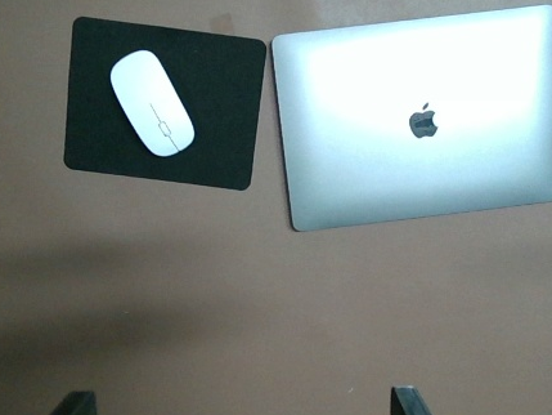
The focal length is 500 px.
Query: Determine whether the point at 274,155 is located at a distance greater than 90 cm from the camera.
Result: No
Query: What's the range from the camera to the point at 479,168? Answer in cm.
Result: 54.8 cm
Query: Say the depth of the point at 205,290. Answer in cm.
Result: 57.0 cm
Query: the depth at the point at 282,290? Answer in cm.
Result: 57.1 cm
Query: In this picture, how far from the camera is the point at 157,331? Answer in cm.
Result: 57.6 cm
